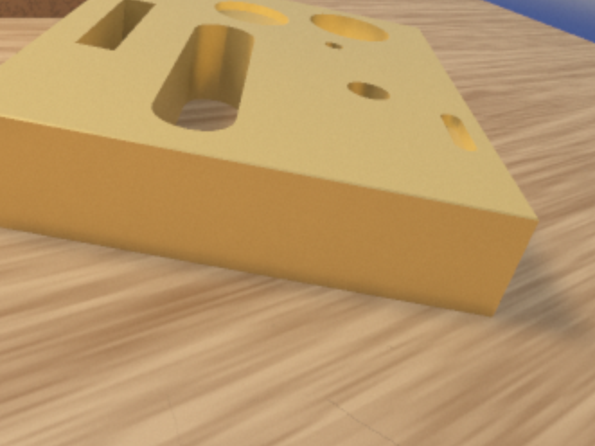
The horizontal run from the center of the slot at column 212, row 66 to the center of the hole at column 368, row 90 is 0.060 m.
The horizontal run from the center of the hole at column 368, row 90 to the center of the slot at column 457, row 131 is 0.038 m.
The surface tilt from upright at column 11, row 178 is 0 deg.
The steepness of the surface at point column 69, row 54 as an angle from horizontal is 0 deg.
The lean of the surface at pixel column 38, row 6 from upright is 0 deg.
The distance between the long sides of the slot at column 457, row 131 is 0.008 m.
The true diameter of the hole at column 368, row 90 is 0.017 m.
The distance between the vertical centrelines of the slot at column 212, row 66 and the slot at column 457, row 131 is 0.091 m.
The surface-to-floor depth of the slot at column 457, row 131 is 0.005 m.
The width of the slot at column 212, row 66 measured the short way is 0.026 m.
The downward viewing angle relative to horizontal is 32 deg.
